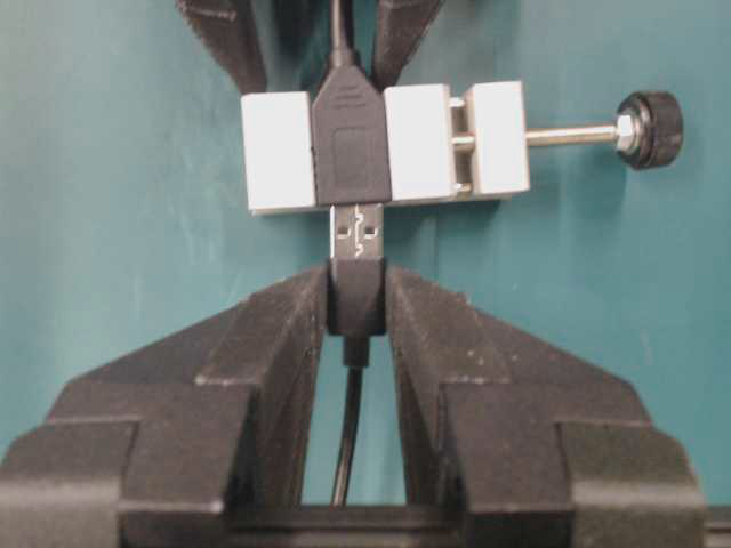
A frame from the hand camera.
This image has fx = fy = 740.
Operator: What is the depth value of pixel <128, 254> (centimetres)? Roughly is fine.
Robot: Pixel <128, 254> sits about 18 centimetres away.
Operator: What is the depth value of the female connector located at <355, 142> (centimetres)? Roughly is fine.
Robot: The female connector located at <355, 142> sits about 17 centimetres away.
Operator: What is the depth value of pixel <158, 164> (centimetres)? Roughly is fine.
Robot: Pixel <158, 164> sits about 18 centimetres away.
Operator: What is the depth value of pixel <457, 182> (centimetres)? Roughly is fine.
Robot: Pixel <457, 182> sits about 17 centimetres away.
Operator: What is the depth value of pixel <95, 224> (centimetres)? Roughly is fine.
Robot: Pixel <95, 224> sits about 18 centimetres away.
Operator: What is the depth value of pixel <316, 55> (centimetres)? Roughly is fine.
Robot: Pixel <316, 55> sits about 18 centimetres away.
